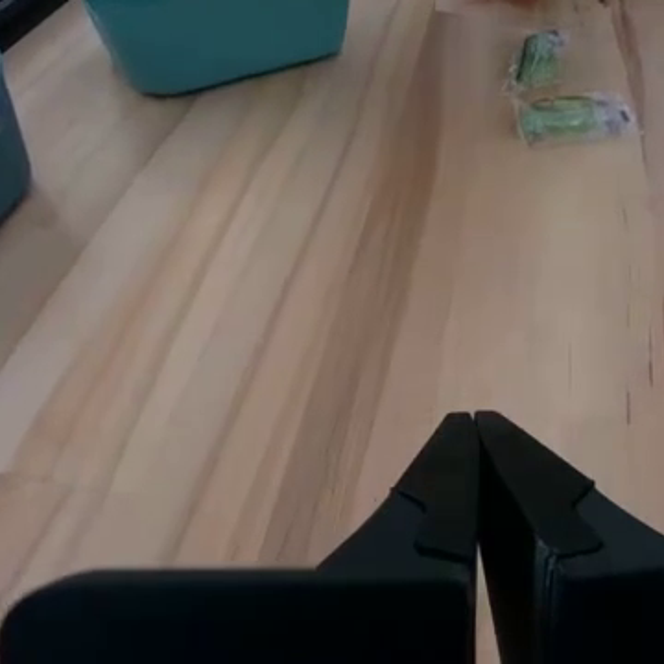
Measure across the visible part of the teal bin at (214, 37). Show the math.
True span: about 13.4 cm
Edge pixels: (107, 47), (340, 47)
Span in pixels = 340 - 107 = 233 px
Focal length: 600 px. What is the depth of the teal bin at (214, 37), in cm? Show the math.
Distance from the camera = focal length * true span / span in pixels = 600 * 13.4 / 233 = 34.5 cm
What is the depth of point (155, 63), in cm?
32.4
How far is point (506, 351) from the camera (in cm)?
23.9
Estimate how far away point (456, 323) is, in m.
0.246
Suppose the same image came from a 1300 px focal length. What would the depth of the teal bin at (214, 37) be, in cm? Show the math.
Distance from the camera = focal length * true span / span in pixels = 1300 * 13.4 / 233 = 74.8 cm
